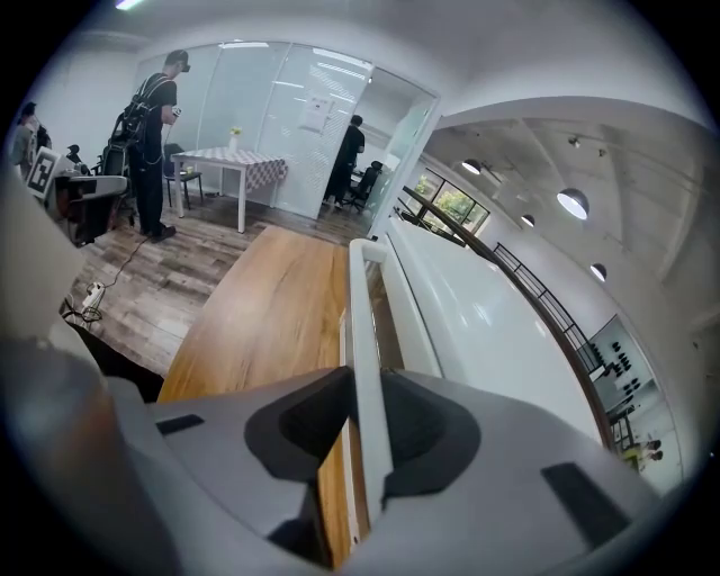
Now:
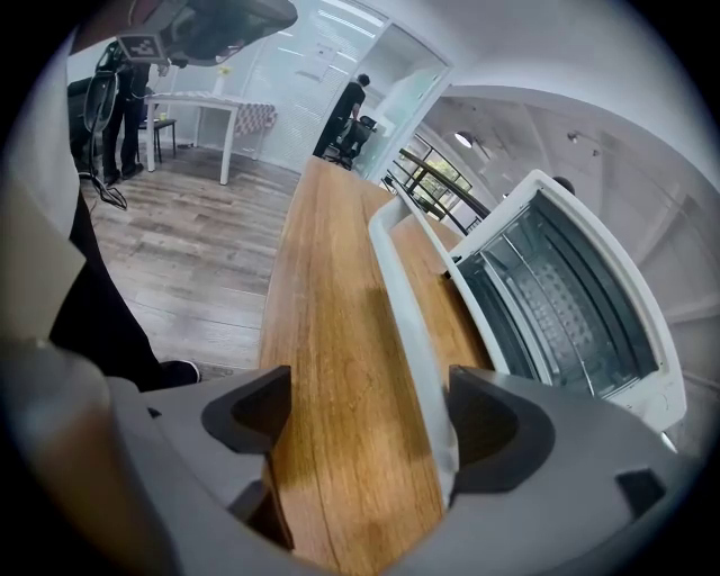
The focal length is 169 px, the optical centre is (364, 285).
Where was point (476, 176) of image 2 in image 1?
[491, 201]
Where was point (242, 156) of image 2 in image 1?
[262, 205]
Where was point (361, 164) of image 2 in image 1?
[372, 204]
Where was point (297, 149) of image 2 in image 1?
[308, 197]
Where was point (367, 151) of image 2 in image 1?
[375, 192]
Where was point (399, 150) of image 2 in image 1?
[402, 188]
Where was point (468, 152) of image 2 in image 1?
[479, 179]
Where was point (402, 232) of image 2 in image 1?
[318, 293]
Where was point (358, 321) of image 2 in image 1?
[218, 368]
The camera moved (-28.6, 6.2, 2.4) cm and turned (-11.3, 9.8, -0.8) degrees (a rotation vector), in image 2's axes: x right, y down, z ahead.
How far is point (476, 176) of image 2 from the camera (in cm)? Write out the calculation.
Same point in image 1: (491, 201)
Lens distortion: too large to triangulate
Depth ≈ 429.1 cm
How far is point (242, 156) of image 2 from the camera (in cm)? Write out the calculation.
Same point in image 1: (262, 205)
Lens distortion: too large to triangulate
Depth ≈ 166.2 cm
